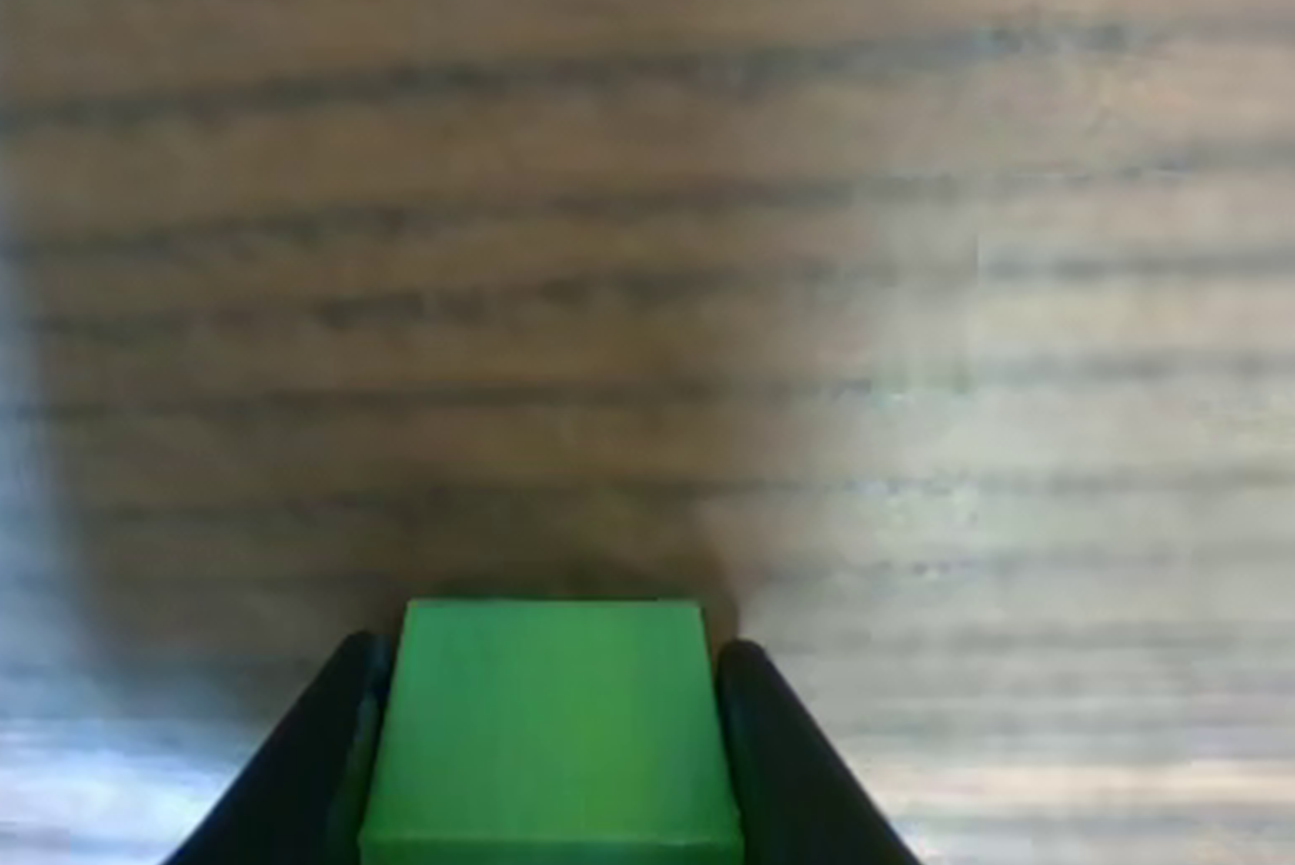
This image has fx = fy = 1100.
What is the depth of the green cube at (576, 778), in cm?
7.5
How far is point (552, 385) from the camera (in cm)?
9.2
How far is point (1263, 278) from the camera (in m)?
0.091
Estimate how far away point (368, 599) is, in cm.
9.9
